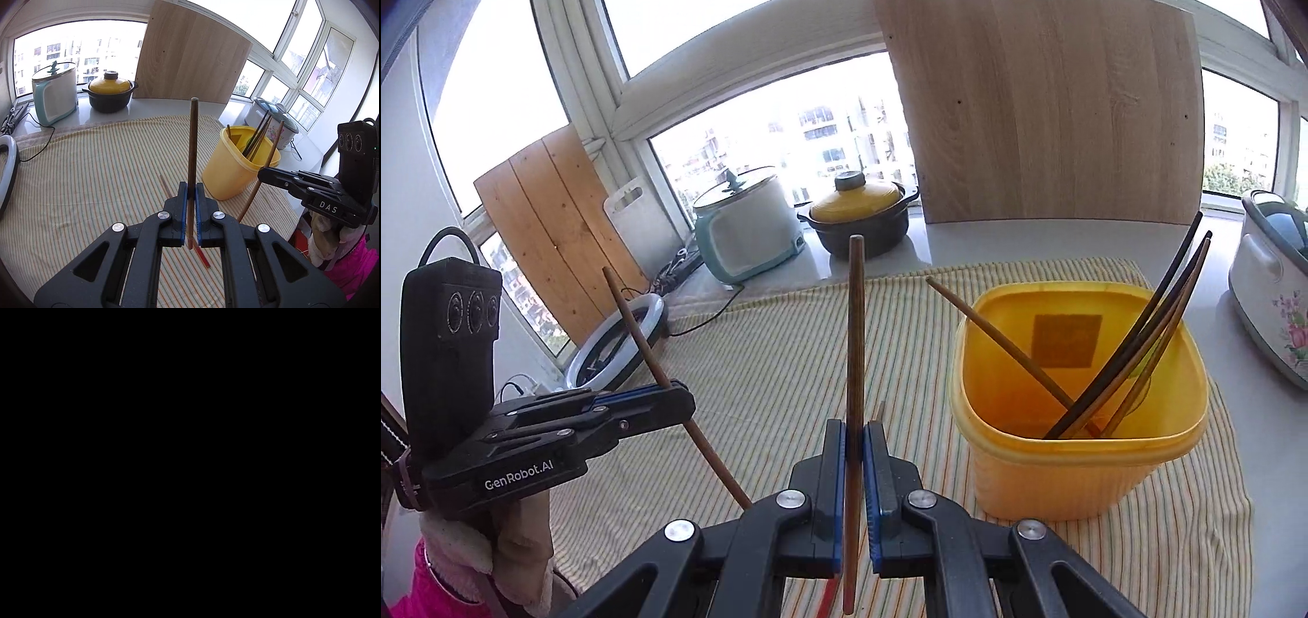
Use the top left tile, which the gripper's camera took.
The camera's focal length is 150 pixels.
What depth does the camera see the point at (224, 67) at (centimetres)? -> 62.9 centimetres
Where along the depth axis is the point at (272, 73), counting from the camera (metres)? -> 0.893 metres
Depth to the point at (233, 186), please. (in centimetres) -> 27.5 centimetres
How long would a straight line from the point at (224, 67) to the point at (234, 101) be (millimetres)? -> 344 millimetres
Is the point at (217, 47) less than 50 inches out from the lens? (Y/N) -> Y
